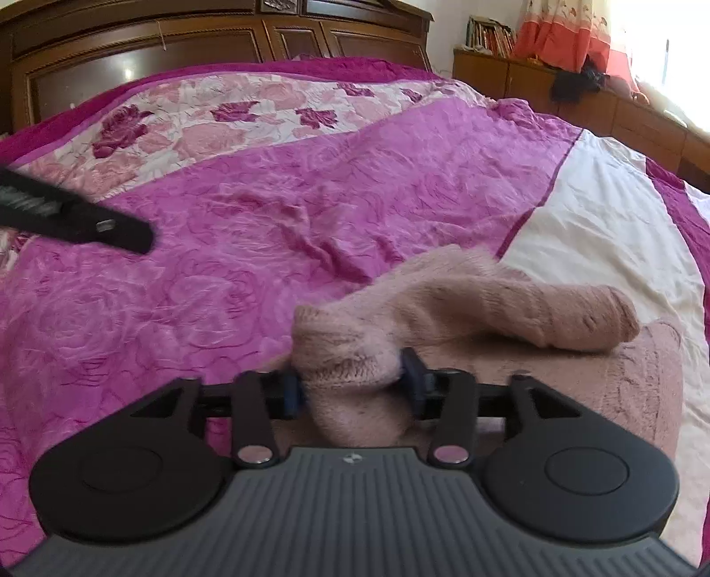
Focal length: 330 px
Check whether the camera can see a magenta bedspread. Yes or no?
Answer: yes
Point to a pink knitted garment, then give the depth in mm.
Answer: 466,306, 145mm
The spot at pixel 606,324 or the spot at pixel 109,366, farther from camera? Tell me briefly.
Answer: The spot at pixel 109,366.
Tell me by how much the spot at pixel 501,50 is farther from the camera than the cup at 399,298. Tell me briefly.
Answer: I don't see the cup anywhere in the frame.
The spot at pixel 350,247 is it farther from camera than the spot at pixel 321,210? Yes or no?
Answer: no
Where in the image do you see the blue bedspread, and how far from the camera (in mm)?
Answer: I can't answer that: there isn't a blue bedspread in the photo.
